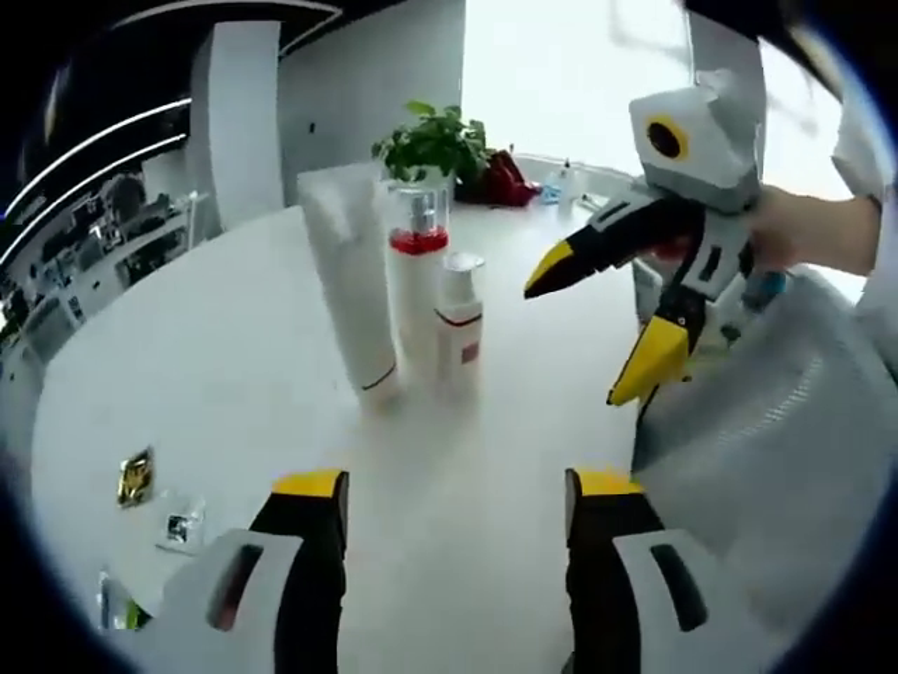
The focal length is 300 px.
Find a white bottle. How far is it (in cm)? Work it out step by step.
Location: (459, 308)
Opposite edges: (438, 321), (481, 322)
Span in pixels = √((481 − 438)² + (322 − 321)²) = 43 px
Physical span ≈ 3.1 cm
Distance = focal length × physical span ÷ span in pixels = 300 × 3.1 ÷ 43 = 21.6 cm
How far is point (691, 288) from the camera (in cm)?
11.3
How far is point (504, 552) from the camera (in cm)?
15.0
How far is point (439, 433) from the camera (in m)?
0.227
